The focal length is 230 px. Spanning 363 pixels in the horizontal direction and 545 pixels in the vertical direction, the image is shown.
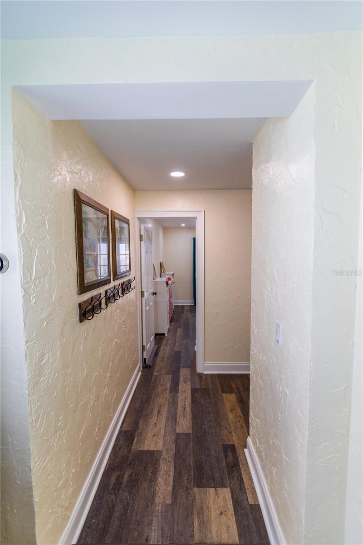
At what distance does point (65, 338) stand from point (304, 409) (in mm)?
1112

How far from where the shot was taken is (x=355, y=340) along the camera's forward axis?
0.86m

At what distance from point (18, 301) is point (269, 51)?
1.28 meters

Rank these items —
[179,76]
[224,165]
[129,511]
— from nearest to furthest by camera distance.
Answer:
[179,76] < [129,511] < [224,165]

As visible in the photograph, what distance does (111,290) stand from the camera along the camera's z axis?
1836mm

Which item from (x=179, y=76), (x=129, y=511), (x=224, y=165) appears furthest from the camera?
(x=224, y=165)

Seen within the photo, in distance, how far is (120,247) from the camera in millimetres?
2094

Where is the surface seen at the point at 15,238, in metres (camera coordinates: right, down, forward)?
(-0.61, -0.12, 0.86)

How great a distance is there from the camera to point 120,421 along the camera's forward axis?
81.0 inches

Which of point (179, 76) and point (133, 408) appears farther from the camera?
point (133, 408)

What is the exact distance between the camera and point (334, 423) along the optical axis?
0.90 metres

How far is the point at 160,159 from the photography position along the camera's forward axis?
1.83 m

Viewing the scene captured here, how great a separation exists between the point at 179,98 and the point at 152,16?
0.23 meters

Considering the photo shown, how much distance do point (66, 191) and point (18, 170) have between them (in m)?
0.33

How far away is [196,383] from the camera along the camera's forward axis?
8.96ft

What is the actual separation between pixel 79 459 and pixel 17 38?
1933mm

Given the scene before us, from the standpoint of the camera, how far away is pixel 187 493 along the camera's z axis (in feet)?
4.76

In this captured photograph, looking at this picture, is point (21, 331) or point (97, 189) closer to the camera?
point (21, 331)

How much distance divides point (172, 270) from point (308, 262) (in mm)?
5863

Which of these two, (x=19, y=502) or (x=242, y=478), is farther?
(x=242, y=478)

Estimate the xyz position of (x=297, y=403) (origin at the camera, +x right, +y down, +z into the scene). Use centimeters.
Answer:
(48, 54, 96)

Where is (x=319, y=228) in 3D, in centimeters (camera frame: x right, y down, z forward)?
(50, -16, 83)

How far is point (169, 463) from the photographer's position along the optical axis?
5.46 feet
